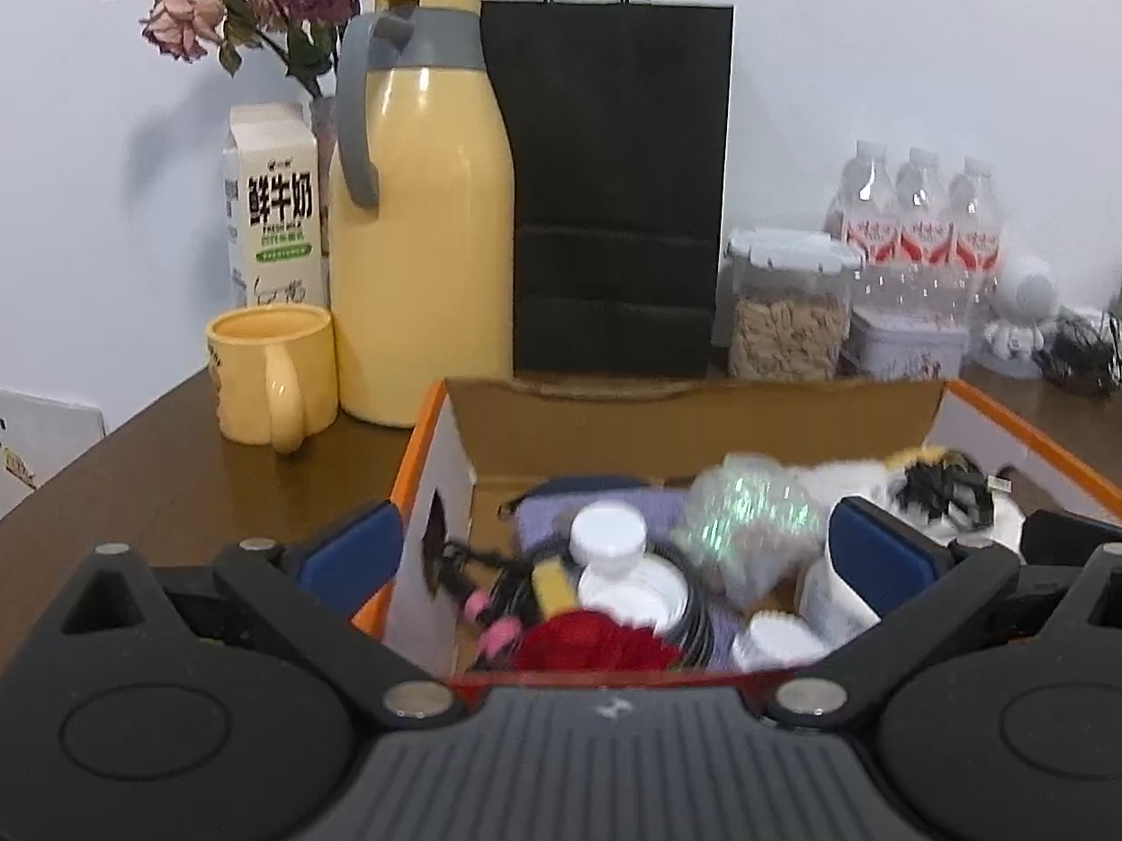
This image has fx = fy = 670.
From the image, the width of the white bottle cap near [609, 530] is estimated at 1.1 inches.
